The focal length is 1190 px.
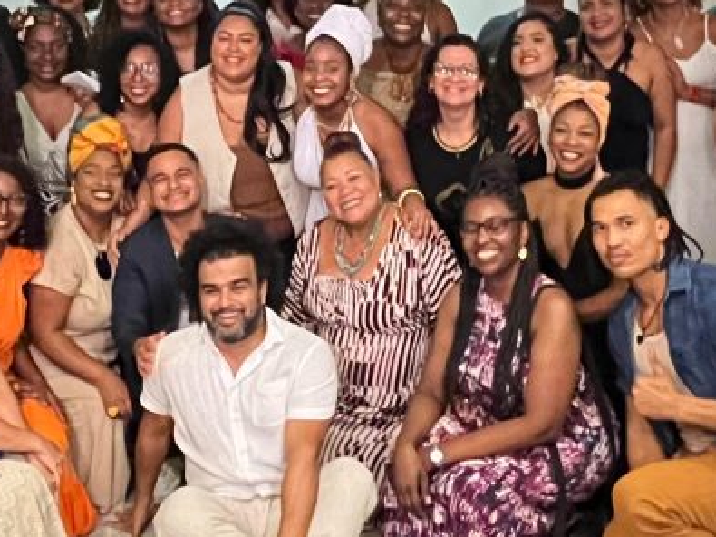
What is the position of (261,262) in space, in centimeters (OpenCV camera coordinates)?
(-24, -2, 298)

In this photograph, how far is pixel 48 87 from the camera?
3968mm

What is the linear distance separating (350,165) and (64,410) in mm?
1156

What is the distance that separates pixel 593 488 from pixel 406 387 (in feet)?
1.81

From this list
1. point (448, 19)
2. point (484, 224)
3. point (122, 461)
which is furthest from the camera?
point (448, 19)

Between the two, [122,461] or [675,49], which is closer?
[122,461]

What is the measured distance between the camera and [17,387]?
134 inches

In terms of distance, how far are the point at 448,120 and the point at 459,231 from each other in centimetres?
33

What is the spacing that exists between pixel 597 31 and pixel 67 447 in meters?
2.23

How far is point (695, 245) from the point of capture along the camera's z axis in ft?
12.6

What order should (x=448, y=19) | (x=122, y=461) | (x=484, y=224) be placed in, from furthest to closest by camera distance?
(x=448, y=19) → (x=122, y=461) → (x=484, y=224)

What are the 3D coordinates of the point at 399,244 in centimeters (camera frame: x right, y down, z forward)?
(11, -7, 323)

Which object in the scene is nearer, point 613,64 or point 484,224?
point 484,224

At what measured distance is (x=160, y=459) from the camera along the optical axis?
3.46m

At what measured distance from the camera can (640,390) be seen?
282cm

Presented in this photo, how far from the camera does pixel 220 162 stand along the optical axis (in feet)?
12.0

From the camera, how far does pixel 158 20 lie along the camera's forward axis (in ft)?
13.9

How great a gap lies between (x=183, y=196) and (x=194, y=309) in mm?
360

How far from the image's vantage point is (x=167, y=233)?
342 cm

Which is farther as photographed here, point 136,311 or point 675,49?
point 675,49

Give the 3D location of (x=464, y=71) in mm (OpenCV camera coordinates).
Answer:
(308, -576, 3458)

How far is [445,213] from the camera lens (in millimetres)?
3524

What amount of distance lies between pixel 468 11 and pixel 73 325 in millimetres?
4221
